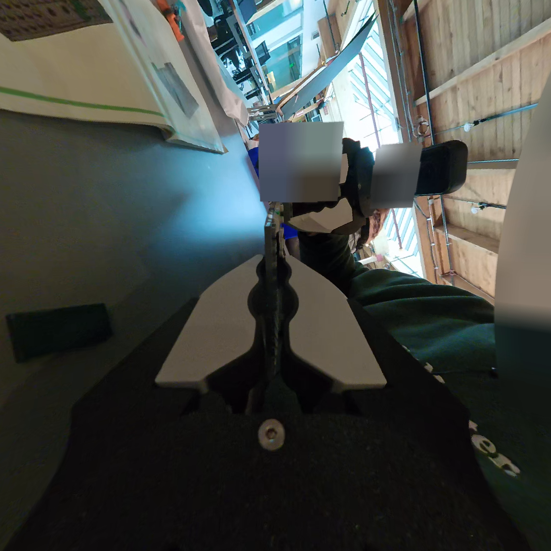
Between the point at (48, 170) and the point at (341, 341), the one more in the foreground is the point at (341, 341).
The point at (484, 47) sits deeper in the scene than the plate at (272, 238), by 269.0 cm.
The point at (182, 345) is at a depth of 7.3 cm.
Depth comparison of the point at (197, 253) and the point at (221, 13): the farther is the point at (221, 13).
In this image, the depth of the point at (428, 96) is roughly 365.9 cm.
